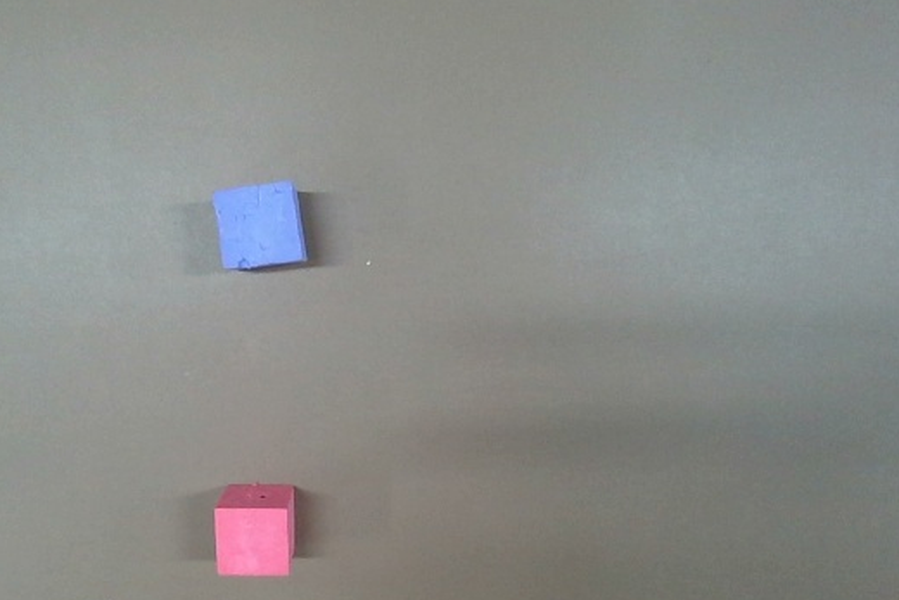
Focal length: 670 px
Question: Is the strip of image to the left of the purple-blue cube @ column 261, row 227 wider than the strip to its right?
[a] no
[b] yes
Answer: a

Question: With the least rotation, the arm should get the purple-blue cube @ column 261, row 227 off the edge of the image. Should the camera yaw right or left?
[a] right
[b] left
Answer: a

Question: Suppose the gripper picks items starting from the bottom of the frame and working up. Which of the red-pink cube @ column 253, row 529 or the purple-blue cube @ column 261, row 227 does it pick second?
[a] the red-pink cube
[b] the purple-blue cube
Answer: b

